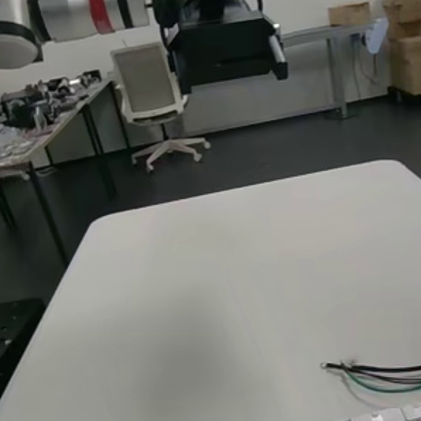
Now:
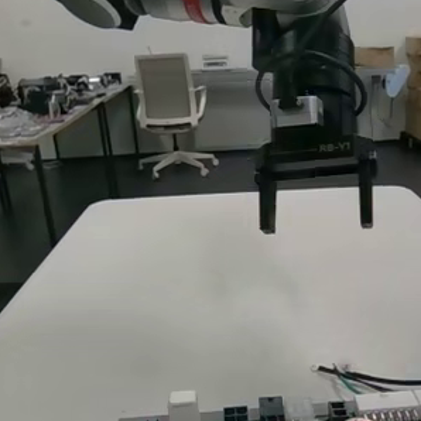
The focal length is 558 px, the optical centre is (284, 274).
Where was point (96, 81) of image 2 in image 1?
[77, 82]
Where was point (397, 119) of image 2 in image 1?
[382, 74]
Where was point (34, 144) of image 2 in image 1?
[27, 161]
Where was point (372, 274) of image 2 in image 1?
[368, 261]
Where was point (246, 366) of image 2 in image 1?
[260, 373]
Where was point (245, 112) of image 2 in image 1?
[228, 90]
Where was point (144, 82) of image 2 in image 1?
[124, 76]
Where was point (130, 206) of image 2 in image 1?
[130, 219]
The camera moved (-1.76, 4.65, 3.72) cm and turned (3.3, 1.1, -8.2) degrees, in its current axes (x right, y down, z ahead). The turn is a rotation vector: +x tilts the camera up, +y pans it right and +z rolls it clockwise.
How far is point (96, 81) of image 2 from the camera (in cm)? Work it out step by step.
Match in image 1: (77, 82)
Lens distortion: small
With the camera's turn undone = (77, 82) rotated by (-3.3, -1.1, 8.2) degrees = (96, 88)
Shift in y = 88 - 81 = 7 px, too small to triangulate
Estimated depth ~ 423.4 cm
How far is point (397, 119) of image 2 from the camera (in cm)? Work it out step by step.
Match in image 1: (382, 74)
Lens distortion: small
With the camera's turn undone = (382, 74) rotated by (-3.3, -1.1, 8.2) degrees = (394, 125)
Shift in y = 125 - 119 = 6 px, too small to triangulate
Estimated depth ~ 502.8 cm
